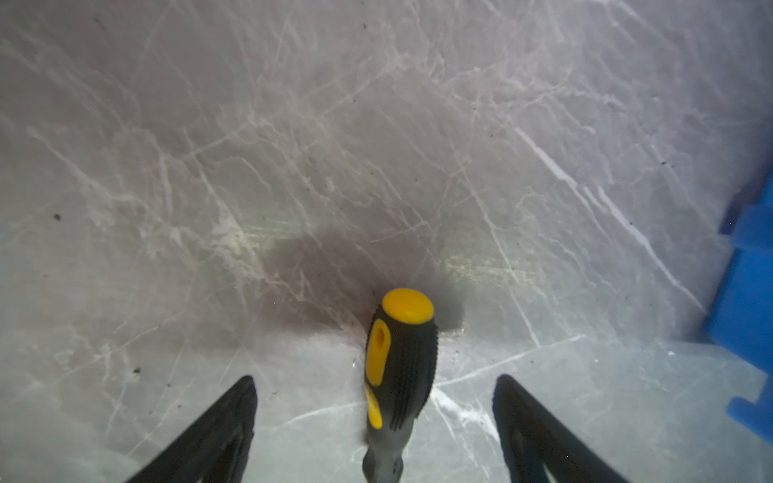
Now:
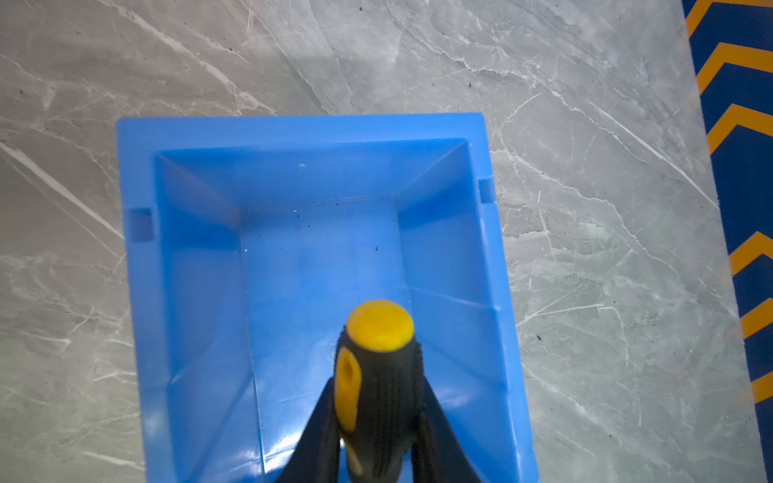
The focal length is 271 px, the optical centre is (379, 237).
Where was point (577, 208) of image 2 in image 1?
out of view
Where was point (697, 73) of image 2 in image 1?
out of view
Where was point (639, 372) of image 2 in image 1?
out of view
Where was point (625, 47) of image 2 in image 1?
out of view
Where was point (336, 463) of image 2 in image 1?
on the gripper
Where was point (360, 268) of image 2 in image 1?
out of view
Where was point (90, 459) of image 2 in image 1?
[524, 149]
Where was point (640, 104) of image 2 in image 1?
out of view
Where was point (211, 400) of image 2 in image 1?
out of view
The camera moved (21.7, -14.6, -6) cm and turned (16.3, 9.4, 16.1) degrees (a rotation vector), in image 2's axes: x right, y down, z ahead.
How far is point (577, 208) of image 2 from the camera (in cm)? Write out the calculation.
Match in image 1: out of view, so can't triangulate
Estimated depth ~ 28.8 cm
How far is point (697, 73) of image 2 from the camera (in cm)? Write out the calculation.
Match in image 1: out of view, so can't triangulate
Estimated depth ~ 35.6 cm
